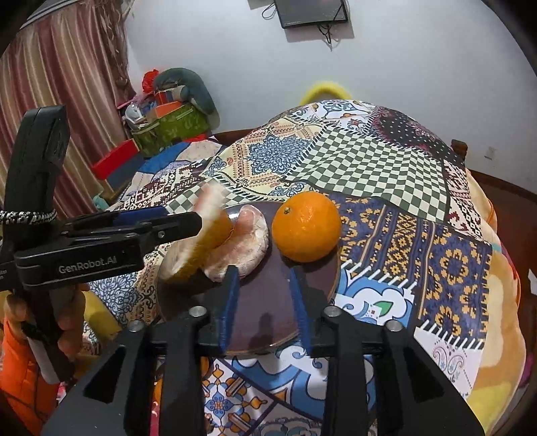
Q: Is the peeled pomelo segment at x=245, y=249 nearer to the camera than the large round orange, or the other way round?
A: the large round orange
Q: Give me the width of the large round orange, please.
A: approx. 63 millimetres
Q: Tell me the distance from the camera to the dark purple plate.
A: approx. 160 millimetres
